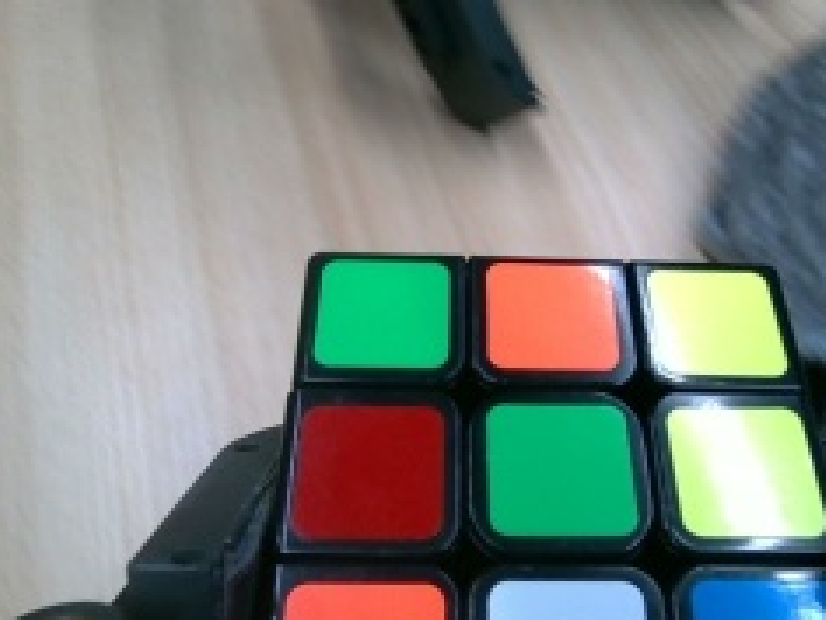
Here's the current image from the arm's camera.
**Checking: how far is the cube at pixel <558, 509> from my camera right now in m? A rough figure will do. Format: JSON**
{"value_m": 0.08}

**Quick check: width of the cube at pixel <558, 509> in m? A rough figure will do. Format: JSON**
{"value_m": 0.02}

